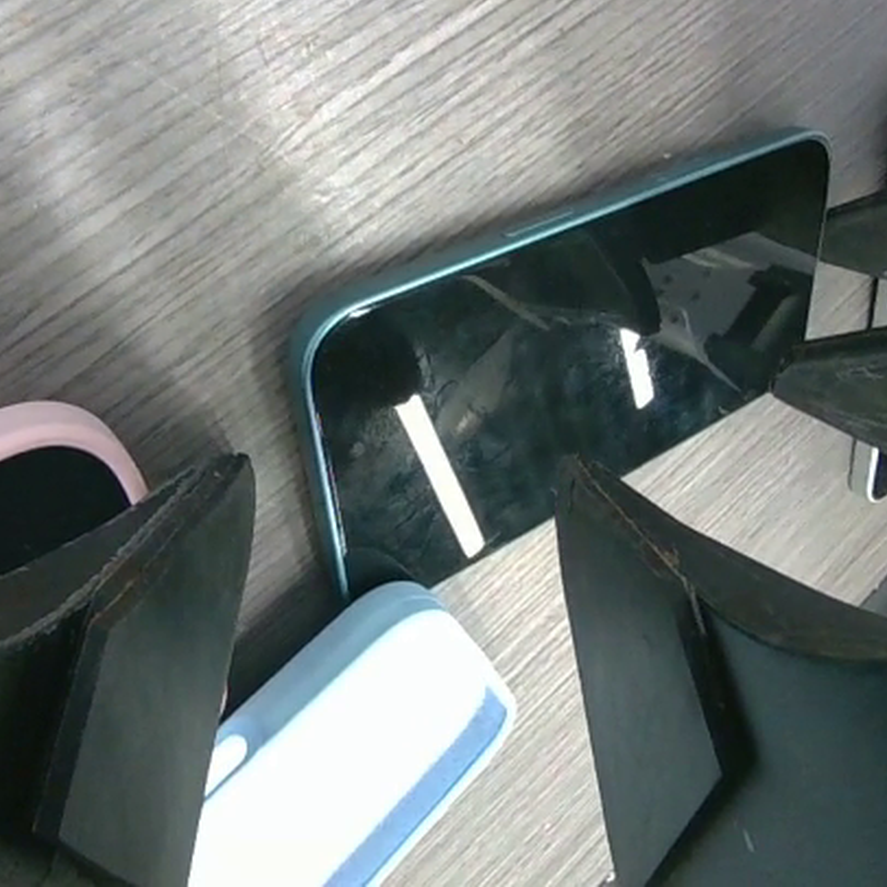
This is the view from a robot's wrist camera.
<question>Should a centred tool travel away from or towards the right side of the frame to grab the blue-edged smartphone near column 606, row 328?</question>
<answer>Towards.</answer>
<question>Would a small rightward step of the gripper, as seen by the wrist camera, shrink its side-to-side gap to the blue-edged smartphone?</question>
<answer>Yes.</answer>
